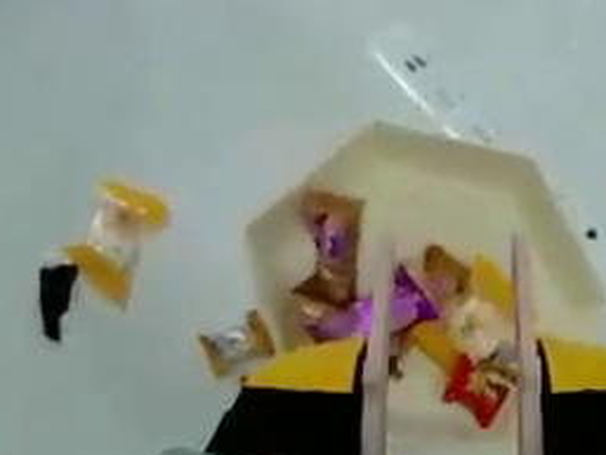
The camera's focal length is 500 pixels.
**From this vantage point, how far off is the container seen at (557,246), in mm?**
296 mm.

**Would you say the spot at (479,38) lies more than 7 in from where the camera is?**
Yes.

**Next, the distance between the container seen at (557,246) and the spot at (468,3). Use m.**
Around 0.262 m.

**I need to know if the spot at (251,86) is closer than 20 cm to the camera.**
No.

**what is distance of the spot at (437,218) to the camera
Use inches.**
12.8 in from the camera.

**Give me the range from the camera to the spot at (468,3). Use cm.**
42.2 cm.

